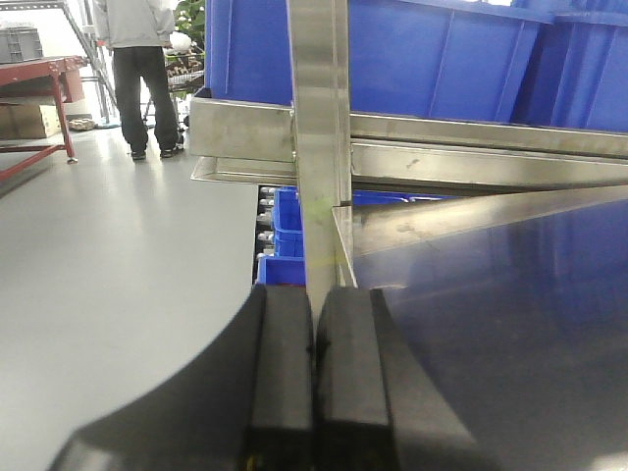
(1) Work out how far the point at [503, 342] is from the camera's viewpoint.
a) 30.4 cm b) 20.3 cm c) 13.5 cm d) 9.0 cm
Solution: a)
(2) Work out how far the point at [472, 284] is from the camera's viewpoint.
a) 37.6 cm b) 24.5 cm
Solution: a)
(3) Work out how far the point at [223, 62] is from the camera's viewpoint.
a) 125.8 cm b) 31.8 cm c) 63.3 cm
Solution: c)
